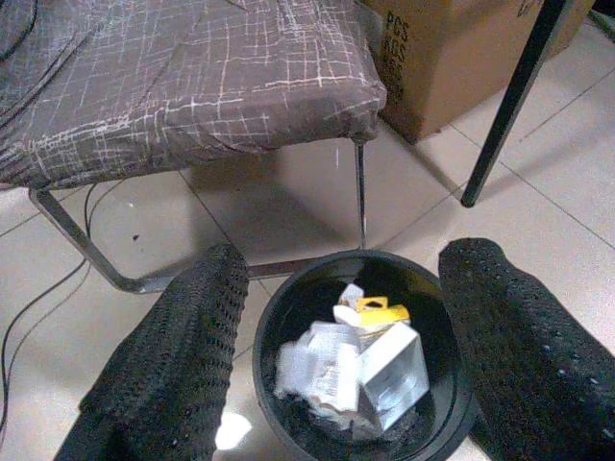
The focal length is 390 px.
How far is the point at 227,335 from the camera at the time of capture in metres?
0.087

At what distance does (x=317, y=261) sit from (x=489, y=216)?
0.450 m

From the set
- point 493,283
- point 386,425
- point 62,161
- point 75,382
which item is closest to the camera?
point 493,283

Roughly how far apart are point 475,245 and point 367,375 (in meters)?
0.411

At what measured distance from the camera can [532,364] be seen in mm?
64

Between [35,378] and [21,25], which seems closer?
[21,25]

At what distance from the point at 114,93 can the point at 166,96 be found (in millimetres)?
63

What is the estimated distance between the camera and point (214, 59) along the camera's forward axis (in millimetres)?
415

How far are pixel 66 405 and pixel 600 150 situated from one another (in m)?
1.137

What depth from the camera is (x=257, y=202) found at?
2.716 ft

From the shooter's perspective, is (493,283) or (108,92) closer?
(493,283)

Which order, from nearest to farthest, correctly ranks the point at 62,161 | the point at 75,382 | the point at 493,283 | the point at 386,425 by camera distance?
the point at 493,283 → the point at 62,161 → the point at 386,425 → the point at 75,382

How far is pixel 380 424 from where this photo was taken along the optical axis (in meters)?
0.542

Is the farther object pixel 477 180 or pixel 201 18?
pixel 477 180

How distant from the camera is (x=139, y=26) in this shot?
46.4 centimetres

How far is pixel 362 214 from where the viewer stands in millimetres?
575

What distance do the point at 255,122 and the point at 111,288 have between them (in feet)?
1.786

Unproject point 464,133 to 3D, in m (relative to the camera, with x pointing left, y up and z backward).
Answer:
(-0.341, 0.212, -0.864)

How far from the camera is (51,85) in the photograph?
1.414ft

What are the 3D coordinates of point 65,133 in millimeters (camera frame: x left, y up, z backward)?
(250, 98, -398)

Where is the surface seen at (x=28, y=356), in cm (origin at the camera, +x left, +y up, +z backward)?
(51.7, -23.2, -71.4)

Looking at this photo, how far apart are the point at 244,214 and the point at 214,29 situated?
16.72 inches

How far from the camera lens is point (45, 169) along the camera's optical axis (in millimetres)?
409
